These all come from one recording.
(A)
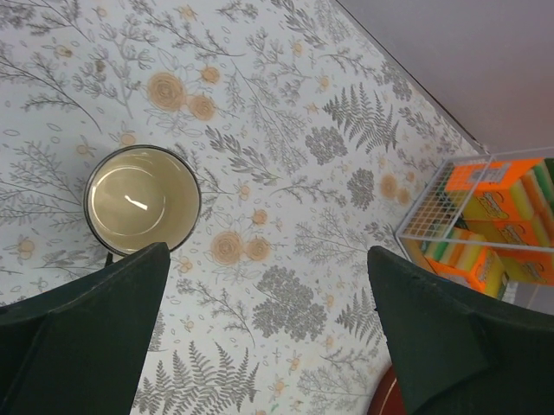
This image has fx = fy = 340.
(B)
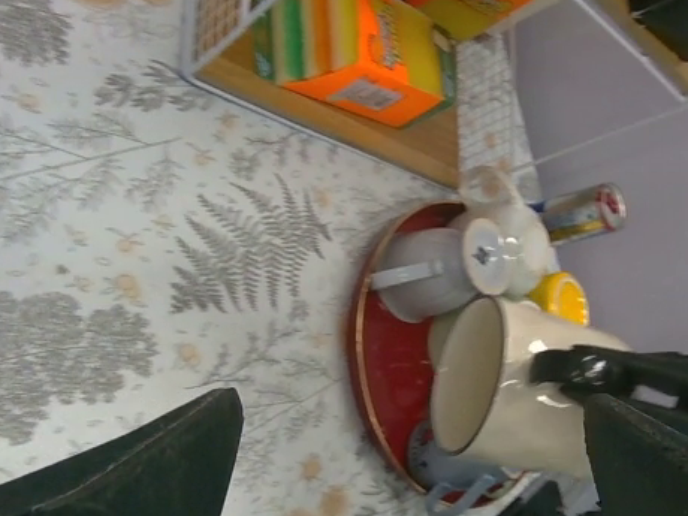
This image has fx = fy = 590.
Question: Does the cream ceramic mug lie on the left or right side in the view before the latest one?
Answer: left

